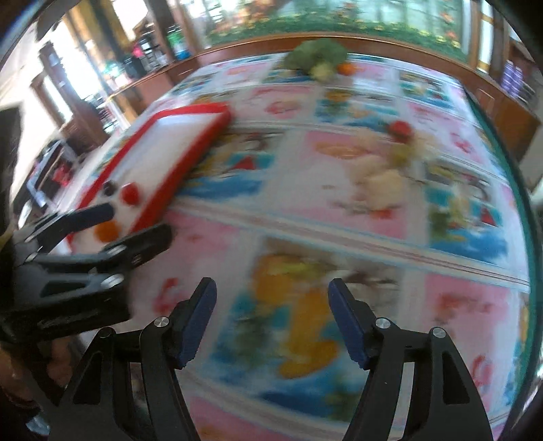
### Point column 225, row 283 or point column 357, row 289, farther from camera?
point column 225, row 283

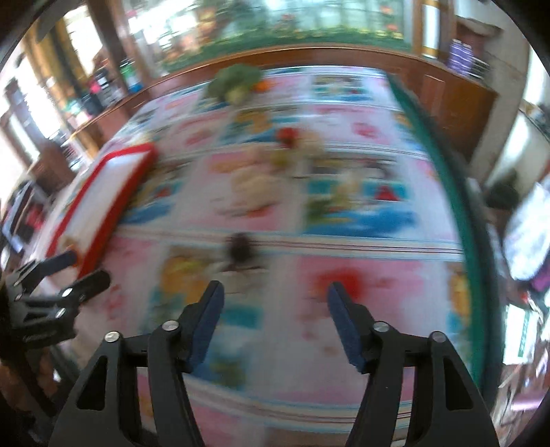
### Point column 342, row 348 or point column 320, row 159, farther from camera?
point column 320, row 159

